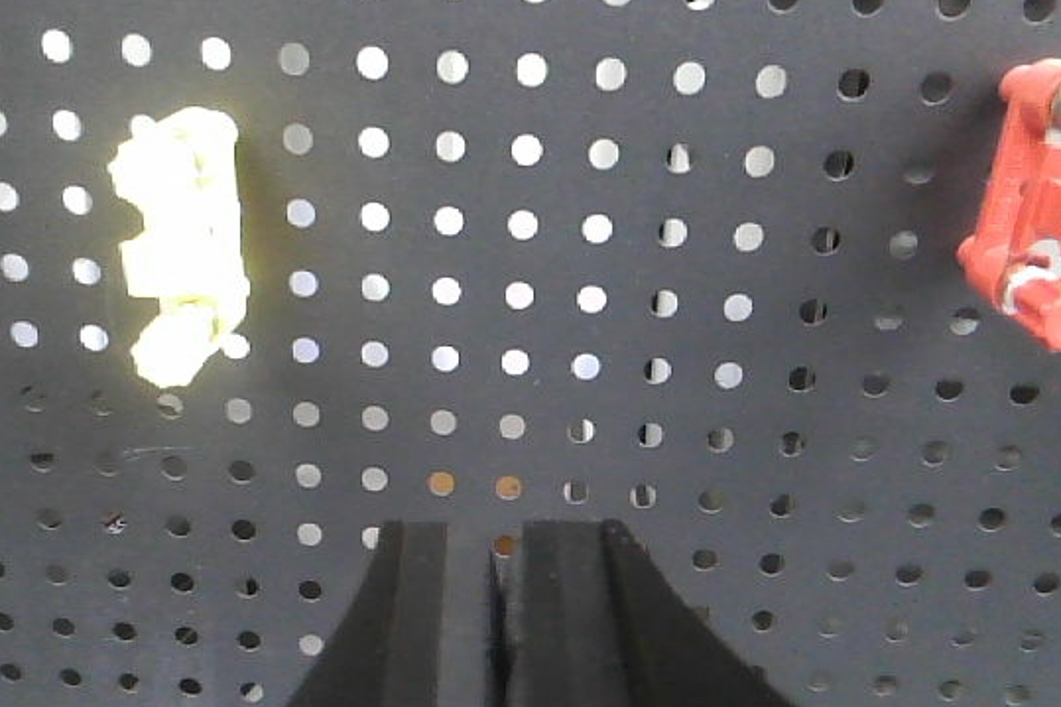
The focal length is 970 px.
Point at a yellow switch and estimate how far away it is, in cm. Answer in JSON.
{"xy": [178, 249], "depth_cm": 19.1}
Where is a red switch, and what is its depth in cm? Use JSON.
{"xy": [1054, 197], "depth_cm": 18.4}
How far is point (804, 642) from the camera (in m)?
0.242
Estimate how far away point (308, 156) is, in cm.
21.0
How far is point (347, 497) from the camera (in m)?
0.239
